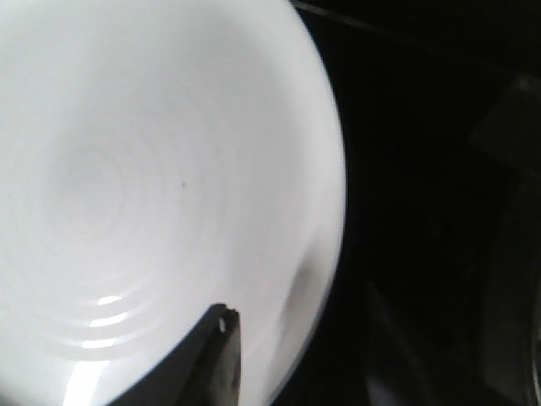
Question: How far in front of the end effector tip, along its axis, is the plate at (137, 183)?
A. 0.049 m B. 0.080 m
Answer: A.

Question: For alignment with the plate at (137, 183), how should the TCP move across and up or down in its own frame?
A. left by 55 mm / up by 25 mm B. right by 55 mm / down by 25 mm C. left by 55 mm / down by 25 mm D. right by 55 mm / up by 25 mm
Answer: A.

